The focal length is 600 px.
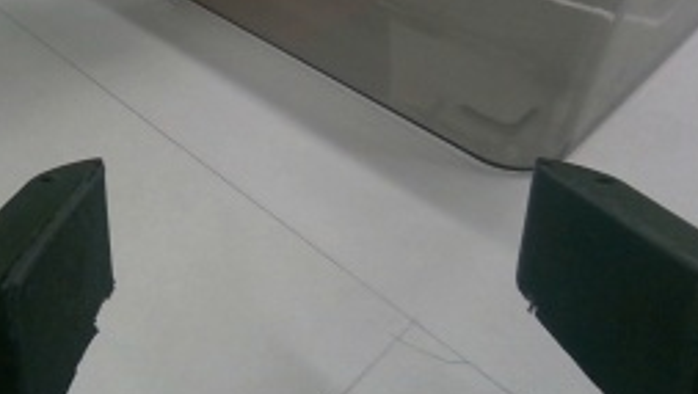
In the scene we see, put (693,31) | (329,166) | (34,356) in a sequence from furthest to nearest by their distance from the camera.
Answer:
(693,31), (329,166), (34,356)

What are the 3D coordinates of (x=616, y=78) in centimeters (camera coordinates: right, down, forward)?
(8.6, -3.9, 20.7)

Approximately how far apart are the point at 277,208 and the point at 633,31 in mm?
120

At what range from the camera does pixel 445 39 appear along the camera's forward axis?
19.3cm

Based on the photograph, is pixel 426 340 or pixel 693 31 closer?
pixel 426 340

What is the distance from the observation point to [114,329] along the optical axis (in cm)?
16.8

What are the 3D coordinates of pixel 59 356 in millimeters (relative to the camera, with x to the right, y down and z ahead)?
(-37, 20, 73)

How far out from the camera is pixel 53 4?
28.5 cm

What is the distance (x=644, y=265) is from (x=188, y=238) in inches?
5.55

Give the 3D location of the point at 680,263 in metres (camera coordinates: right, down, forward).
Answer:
(0.038, 0.007, 0.076)

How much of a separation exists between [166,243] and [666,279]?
5.79 inches

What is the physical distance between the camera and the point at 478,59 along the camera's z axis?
0.619 feet

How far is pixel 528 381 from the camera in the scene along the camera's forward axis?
16.4 cm

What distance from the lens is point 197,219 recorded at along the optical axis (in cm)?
19.6

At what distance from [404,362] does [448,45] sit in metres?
0.097

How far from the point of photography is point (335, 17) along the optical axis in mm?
221

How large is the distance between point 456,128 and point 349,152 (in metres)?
0.038

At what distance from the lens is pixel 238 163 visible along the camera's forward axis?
213mm

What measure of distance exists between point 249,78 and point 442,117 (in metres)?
0.083

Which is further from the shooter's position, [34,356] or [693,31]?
[693,31]

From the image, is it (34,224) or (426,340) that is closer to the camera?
(34,224)

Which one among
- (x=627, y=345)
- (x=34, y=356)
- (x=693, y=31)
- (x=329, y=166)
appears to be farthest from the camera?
(x=693, y=31)

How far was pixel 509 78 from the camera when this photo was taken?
18.6 cm
